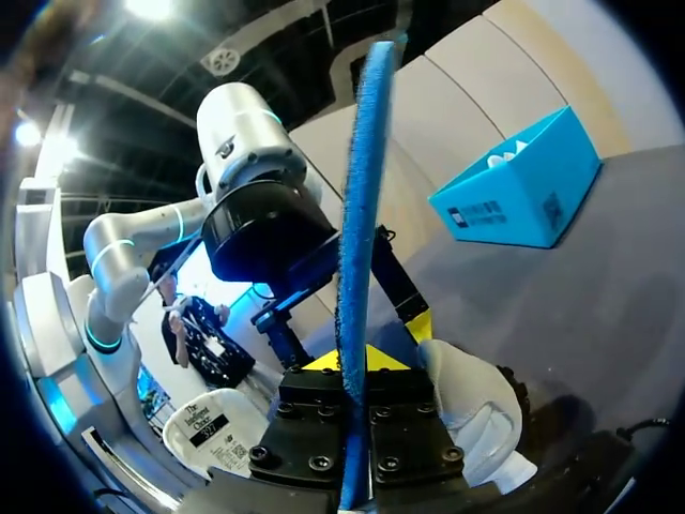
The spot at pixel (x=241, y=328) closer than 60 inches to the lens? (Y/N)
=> N
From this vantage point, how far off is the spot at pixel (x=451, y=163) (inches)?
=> Roughly 63.3 inches from the viewpoint.
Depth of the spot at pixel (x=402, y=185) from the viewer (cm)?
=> About 165.9 centimetres from the camera.
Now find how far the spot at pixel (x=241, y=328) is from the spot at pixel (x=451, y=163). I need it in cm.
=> They're about 234.9 centimetres apart.
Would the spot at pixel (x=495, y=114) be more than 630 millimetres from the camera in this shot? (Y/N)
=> Y
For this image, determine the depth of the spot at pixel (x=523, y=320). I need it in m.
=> The depth is 0.195 metres.
